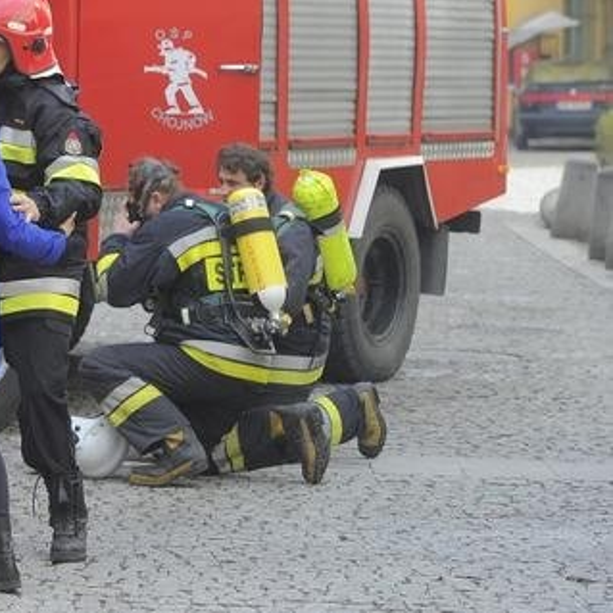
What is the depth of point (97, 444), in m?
11.367
